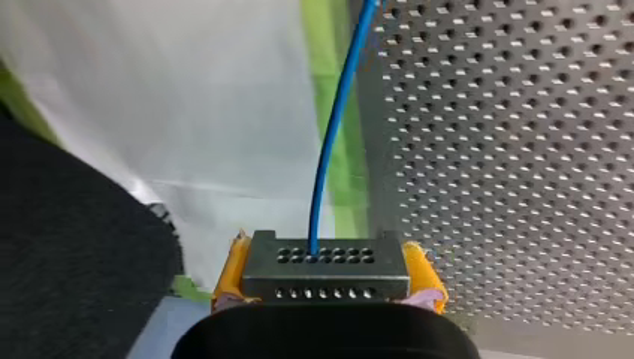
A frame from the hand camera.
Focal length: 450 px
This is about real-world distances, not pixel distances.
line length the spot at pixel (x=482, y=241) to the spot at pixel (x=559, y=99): 16.5 cm
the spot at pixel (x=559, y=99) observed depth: 35.3 cm
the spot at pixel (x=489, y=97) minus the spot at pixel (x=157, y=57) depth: -8.6 cm
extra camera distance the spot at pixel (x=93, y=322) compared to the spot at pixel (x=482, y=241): 7.8 cm
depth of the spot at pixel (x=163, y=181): 59.7 cm
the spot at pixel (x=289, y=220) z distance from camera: 54.2 cm
